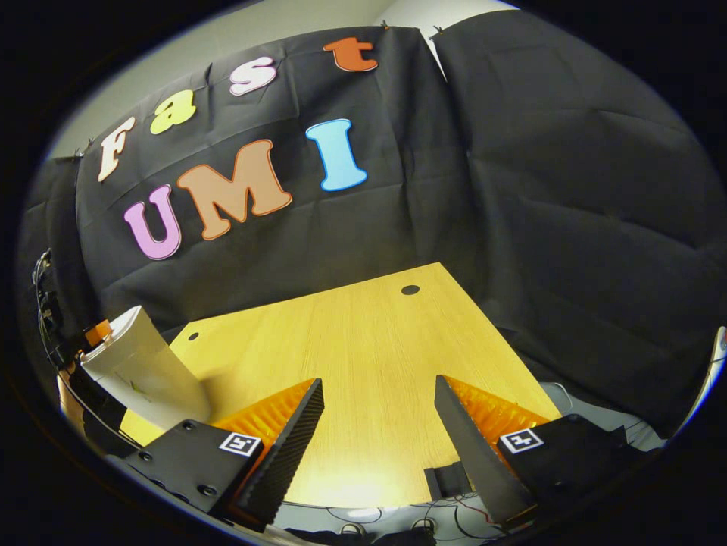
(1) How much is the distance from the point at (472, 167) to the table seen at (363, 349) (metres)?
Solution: 0.902
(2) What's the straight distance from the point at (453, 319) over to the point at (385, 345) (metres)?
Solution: 0.191
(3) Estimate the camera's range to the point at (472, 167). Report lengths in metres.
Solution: 0.892
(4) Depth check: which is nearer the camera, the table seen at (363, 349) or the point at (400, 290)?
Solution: table seen at (363, 349)
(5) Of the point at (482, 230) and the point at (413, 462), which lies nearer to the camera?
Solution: point at (413, 462)
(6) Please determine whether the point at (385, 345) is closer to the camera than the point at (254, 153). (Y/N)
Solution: Y
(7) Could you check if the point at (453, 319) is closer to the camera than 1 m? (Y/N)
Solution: Y
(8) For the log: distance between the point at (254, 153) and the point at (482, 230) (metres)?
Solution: 0.982
